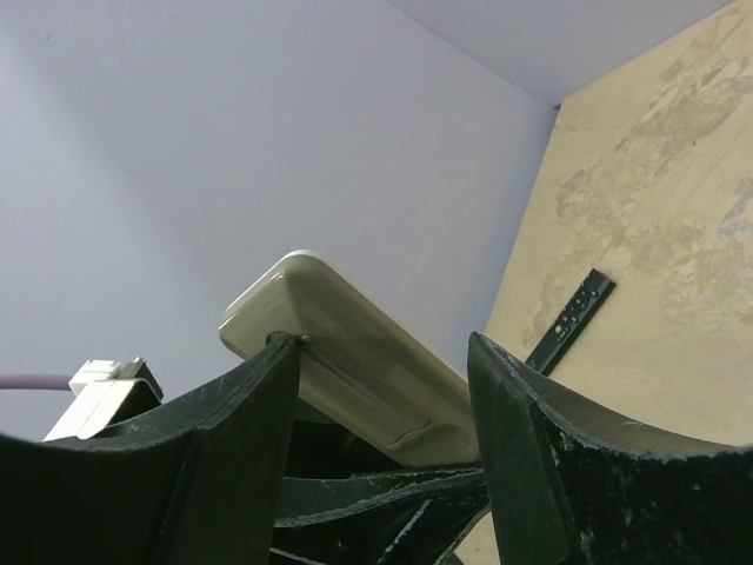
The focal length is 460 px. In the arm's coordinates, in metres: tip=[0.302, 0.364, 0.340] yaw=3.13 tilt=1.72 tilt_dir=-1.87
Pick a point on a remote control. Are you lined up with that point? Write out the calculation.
Remote control: at (590, 297)
Where the gripper would land, going straight down: (381, 345)
Error right in the image ~ -0.056 m, ignoring height (the point only appears right of the landing spot because of the viewpoint)
Error up in the image ~ 0.317 m
Image right, in the arm's axes = (cos(yaw), sin(yaw)) = (cos(3.13), sin(3.13)) = (-1.000, 0.012)
Image up, in the arm's axes = (-sin(yaw), cos(yaw)) = (-0.012, -1.000)
Move = error right * image right + error up * image up = -0.056 * (-1.000, 0.012) + 0.317 * (-0.012, -1.000) = (0.052, -0.318) m
Goal = tip + move = (0.302, 0.364) + (0.052, -0.318) = (0.354, 0.046) m
Distance to move = sqrt(0.052**2 + (-0.318)**2) = 0.322 m
Lined up (within 0.02 m)? 0.322 >= 0.02, so no
